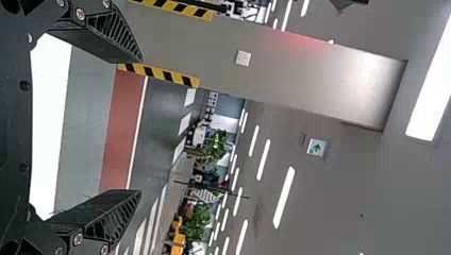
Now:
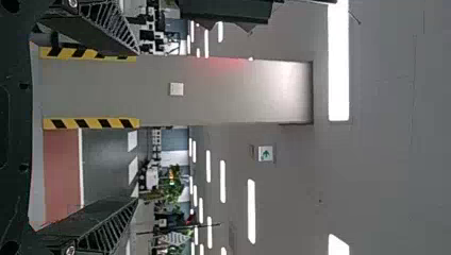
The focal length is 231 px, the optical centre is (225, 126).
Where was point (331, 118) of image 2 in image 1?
[409, 133]
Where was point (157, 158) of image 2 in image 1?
[208, 119]
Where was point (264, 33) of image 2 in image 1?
[357, 15]
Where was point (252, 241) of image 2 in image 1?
[275, 226]
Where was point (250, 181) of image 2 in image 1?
[291, 169]
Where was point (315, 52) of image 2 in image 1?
[414, 52]
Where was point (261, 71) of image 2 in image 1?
[341, 59]
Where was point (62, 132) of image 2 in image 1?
[131, 75]
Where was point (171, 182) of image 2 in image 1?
[215, 145]
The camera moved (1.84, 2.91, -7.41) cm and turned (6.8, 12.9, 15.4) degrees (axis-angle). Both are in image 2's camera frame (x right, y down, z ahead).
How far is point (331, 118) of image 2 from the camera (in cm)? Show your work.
In image 1: (409, 133)
Lens distortion: small
Without the rotation = (409, 133) rotated by (-6.8, -12.9, -15.4) degrees = (336, 121)
Disparity in x = 336 - 331 = 5 px, too small to triangulate
Depth by eye ≈ 234.1 cm
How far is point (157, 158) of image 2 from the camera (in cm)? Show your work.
In image 1: (208, 119)
Lens distortion: small
Without the rotation = (208, 119) rotated by (-6.8, -12.9, -15.4) degrees = (157, 159)
Disparity in y = 159 - 158 = 1 px, too small to triangulate
Depth by eye ≈ 1097.0 cm
